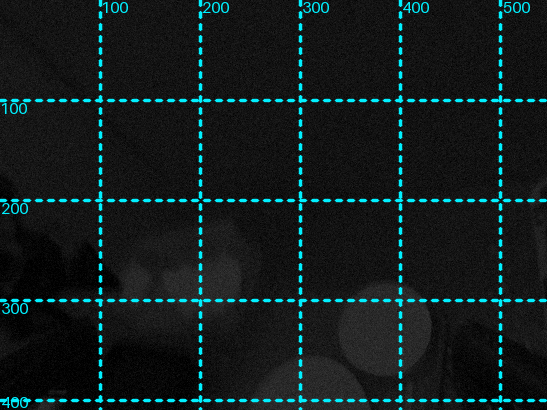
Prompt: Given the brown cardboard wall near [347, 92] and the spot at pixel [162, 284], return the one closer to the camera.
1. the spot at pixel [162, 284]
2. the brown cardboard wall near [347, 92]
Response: 2

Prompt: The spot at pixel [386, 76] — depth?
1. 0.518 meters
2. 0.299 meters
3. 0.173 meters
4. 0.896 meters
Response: 1

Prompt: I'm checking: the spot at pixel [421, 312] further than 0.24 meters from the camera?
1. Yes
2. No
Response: 1

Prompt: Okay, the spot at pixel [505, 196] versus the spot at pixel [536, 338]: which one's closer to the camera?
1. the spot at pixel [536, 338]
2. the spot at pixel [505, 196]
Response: 1

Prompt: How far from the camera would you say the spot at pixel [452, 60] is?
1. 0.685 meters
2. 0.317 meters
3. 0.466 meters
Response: 3

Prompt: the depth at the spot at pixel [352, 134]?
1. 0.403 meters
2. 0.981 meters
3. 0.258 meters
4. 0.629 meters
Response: 4

